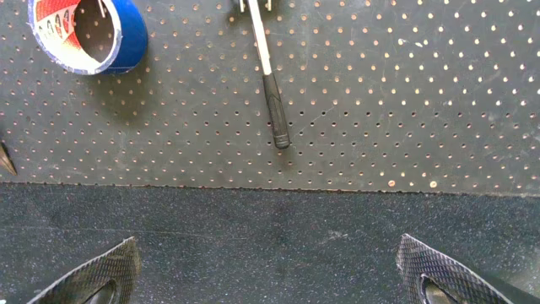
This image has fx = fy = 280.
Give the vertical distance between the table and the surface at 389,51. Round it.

7in.

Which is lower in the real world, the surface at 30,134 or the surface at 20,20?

The surface at 30,134.

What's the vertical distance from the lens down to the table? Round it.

9in.

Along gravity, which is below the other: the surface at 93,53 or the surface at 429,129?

The surface at 429,129.

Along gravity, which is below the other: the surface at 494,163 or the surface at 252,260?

The surface at 252,260.

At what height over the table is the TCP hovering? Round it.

6in.

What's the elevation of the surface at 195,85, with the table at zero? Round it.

6in.

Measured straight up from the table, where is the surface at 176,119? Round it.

4in.

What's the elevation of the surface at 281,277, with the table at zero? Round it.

0in.

